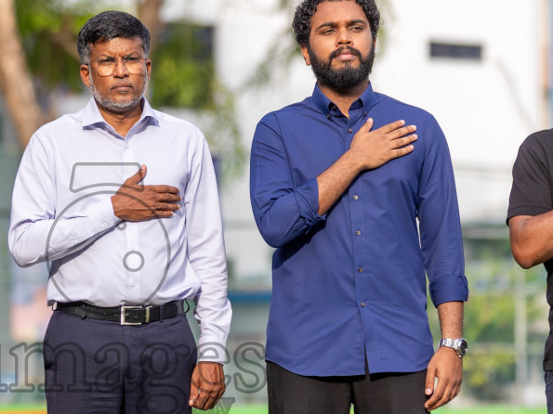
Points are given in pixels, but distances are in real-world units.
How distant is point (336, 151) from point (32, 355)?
2949 centimetres

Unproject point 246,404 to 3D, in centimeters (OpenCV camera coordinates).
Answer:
(-39, 263, 4187)

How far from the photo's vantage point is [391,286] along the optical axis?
10.2 metres

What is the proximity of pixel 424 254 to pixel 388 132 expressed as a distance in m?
0.53

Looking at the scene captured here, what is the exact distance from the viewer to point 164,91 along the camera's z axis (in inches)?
1817

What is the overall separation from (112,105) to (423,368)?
1350 millimetres

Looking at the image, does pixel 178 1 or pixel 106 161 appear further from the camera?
pixel 178 1

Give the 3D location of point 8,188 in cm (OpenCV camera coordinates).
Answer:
(-361, -25, 4234)

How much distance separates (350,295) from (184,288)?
0.59 meters

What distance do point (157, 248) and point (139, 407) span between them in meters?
0.53

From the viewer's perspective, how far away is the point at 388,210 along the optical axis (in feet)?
33.6

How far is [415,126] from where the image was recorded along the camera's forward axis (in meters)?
10.3

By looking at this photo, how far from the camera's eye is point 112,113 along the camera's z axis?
413 inches

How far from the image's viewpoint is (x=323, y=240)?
10.2 metres

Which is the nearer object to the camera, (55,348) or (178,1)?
(55,348)

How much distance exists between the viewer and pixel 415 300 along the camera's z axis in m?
10.2

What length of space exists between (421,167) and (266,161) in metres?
0.52

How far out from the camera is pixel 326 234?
10249mm

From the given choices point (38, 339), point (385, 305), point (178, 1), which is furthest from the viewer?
point (178, 1)

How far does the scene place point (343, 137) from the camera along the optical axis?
10.4m

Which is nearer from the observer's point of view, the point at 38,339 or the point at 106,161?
the point at 106,161

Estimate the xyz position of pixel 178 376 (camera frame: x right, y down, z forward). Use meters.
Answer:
(-0.32, 0.55, 10.21)

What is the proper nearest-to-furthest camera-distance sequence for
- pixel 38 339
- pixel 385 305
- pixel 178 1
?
pixel 385 305 → pixel 38 339 → pixel 178 1
